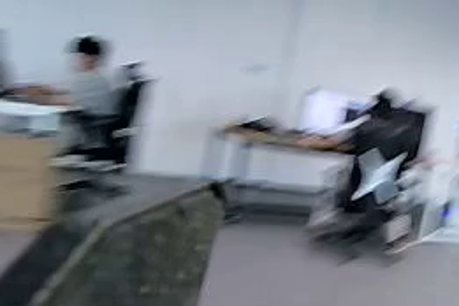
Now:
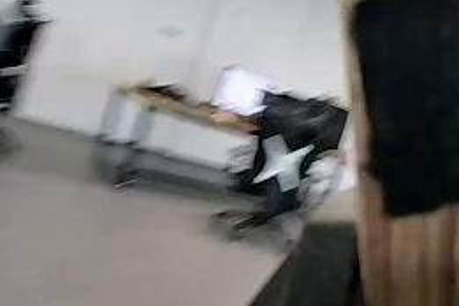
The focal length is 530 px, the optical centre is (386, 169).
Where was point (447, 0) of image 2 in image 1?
moved
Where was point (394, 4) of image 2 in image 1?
moved
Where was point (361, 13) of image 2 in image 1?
moved
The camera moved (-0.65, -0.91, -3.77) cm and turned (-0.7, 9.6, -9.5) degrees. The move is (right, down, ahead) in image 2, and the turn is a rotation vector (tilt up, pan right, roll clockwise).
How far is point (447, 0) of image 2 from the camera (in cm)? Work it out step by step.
Same point in image 1: it moved, so can't triangulate
Depth by eye ~ 5.8 cm
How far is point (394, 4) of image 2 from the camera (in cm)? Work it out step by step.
Same point in image 1: it moved, so can't triangulate
Depth by eye ~ 5.8 cm
